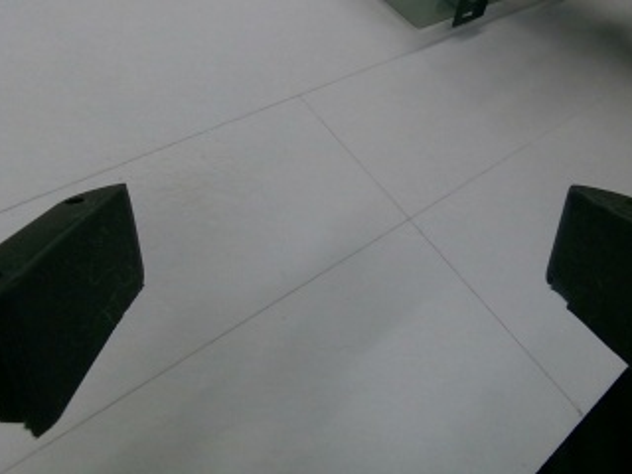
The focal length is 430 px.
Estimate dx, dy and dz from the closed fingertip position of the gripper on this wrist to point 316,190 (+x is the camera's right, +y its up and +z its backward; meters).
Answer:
(-0.004, 0.018, -0.098)

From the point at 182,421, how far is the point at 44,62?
192mm

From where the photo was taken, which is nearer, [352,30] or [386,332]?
[386,332]

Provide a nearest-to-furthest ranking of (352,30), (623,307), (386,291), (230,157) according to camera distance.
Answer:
(623,307) < (386,291) < (230,157) < (352,30)

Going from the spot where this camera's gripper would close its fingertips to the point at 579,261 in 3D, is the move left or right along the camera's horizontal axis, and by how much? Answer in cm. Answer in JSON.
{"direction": "right", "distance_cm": 5.1}

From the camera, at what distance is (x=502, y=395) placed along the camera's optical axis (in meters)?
0.171

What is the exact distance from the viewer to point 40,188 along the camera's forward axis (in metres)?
0.182

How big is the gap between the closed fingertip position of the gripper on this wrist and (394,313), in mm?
86

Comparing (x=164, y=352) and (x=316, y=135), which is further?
(x=316, y=135)

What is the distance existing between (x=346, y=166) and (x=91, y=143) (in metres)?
0.121

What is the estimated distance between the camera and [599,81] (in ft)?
0.942

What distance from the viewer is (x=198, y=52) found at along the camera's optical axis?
239mm

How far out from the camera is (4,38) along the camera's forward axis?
22.0 centimetres

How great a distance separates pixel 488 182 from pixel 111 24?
225 millimetres

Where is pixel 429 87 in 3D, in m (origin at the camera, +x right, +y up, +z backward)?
(0.068, 0.089, -0.255)

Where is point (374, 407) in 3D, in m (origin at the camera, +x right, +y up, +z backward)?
(0.022, -0.064, -0.161)

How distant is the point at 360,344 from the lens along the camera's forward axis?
17.2 cm

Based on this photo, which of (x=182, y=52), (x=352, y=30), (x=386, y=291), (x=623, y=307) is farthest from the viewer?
(x=352, y=30)

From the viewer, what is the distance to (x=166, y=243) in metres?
0.179

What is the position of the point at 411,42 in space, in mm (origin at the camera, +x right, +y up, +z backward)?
(62, 125, -275)

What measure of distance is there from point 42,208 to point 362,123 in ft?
0.515

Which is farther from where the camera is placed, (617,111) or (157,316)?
(617,111)

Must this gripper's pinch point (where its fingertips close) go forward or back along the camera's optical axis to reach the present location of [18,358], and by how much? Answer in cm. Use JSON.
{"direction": "back", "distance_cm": 5.0}

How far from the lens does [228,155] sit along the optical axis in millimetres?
207

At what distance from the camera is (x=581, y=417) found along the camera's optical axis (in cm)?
17.2

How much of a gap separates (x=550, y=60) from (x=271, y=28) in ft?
0.619

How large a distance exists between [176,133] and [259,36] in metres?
0.089
